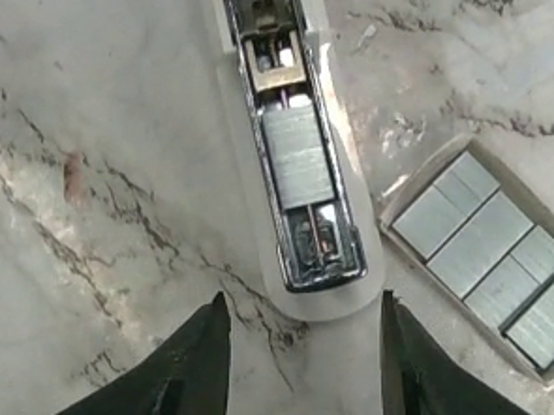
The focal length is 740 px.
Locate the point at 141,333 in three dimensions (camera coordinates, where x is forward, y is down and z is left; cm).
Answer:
(18.7, 3.2, 3.4)

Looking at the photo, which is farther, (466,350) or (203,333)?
(466,350)

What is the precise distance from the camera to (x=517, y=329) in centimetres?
17.0

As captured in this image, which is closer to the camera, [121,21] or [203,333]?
[203,333]

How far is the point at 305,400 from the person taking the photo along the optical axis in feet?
0.601

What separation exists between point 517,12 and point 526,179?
0.142ft

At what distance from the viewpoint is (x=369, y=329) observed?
0.183m

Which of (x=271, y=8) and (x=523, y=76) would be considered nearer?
(x=271, y=8)

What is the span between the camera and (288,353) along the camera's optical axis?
18.4 cm

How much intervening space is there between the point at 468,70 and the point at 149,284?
0.319 feet

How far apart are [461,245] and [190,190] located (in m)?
0.069

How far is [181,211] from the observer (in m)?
0.188

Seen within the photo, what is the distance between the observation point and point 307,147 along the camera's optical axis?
168 mm

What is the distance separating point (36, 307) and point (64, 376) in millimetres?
19

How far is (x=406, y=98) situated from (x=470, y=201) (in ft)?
0.103

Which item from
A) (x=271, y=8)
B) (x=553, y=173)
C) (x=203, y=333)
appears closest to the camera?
(x=203, y=333)

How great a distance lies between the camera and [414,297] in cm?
18.3

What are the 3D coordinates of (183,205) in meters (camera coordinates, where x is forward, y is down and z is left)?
(0.188, 0.000, 0.023)

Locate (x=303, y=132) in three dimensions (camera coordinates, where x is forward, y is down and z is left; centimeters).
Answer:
(16.8, -1.7, -0.6)

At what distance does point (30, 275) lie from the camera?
0.190m

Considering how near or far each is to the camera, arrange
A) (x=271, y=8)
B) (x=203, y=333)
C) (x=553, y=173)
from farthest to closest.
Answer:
(x=553, y=173) → (x=271, y=8) → (x=203, y=333)

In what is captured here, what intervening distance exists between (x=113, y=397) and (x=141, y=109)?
0.105 m

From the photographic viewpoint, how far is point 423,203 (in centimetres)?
17.8
